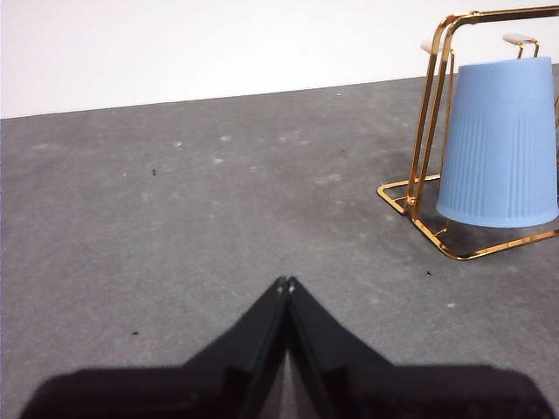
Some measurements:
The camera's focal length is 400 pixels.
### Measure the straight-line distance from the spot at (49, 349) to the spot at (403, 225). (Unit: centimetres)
My estimate is 28.6 centimetres.

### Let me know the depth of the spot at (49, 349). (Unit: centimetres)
The depth is 25.4 centimetres.

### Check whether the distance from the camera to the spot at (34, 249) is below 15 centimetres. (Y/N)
N

